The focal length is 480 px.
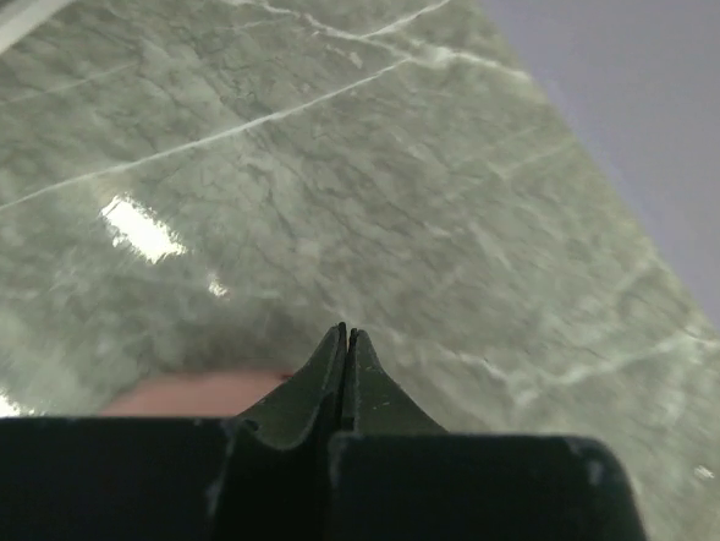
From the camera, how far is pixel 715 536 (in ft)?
1.207

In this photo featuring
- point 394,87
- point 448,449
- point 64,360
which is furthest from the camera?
point 394,87

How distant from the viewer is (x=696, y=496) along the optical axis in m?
0.360

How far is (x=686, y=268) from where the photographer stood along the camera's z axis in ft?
1.131

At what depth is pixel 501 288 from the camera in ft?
0.971

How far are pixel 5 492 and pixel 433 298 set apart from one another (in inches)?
10.09

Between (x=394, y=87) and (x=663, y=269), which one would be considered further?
(x=663, y=269)

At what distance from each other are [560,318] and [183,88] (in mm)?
260

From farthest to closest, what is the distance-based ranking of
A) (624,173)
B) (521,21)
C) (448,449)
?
(624,173), (521,21), (448,449)

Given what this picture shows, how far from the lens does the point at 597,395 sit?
1.063 feet

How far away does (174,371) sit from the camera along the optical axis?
228mm

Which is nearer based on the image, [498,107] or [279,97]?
[279,97]

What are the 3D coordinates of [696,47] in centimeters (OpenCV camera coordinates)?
(17.1, -11.3, 23.9)

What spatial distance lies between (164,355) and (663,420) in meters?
0.349

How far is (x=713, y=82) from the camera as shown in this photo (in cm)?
24.6

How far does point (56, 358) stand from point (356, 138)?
7.07 inches

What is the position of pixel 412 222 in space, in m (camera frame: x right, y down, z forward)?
(0.030, -0.027, 0.274)

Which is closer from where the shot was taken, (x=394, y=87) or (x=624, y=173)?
(x=394, y=87)

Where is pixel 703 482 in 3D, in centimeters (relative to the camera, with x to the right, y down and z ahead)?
(27.1, 16.7, 36.4)

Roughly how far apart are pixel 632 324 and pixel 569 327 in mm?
60

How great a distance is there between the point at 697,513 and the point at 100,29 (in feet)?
1.656

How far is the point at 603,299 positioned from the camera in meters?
0.326

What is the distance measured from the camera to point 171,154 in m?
0.229
